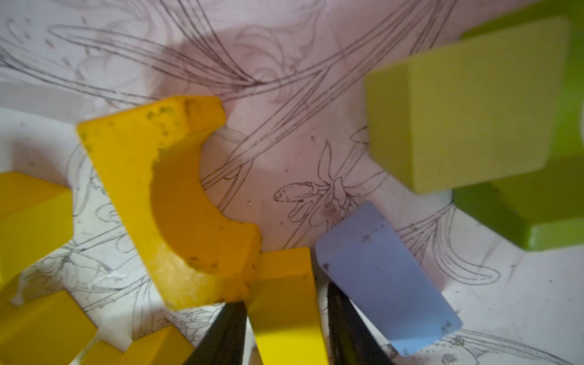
Input: Give the straight-line distance between the blue block at pixel (x=385, y=277) and the tool tip. Answer in mm.
Output: 44 mm
Input: Tell me whether the yellow arch is left or right of the end effector.
Output: left
Input: Find the gripper displacement, left-right and up-down in the camera view, that aligns it with the small yellow block at pixel (x=284, y=272). Answer in mm.
Output: left by 1 mm, up by 20 mm
Input: The yellow arch: does the gripper go up or down in its camera picture to point straight at it?
Output: up
